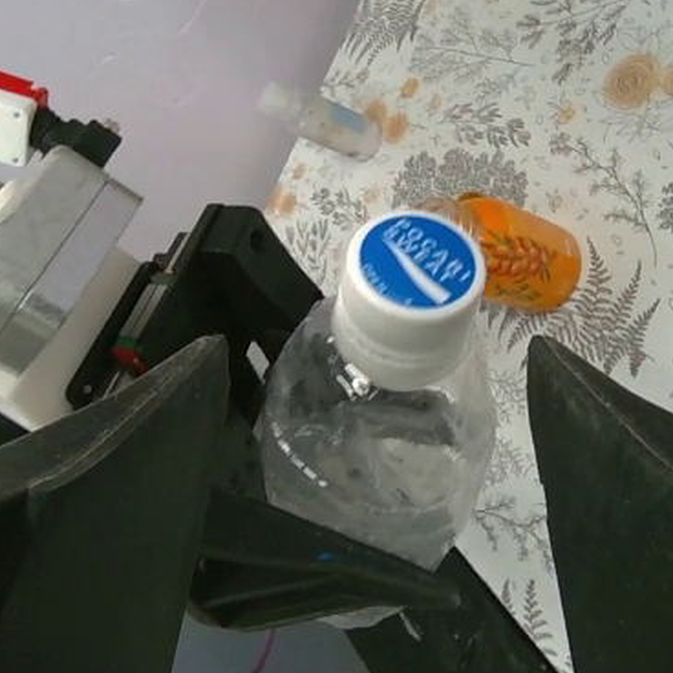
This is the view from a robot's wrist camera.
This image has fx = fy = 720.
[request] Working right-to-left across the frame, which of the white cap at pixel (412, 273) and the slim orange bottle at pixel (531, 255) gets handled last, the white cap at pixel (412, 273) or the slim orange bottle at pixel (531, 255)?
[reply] The white cap.
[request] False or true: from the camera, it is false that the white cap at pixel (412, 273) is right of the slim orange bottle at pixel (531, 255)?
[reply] True.
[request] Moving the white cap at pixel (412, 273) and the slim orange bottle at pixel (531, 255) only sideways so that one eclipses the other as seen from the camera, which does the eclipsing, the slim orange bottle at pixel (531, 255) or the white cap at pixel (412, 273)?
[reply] The white cap.
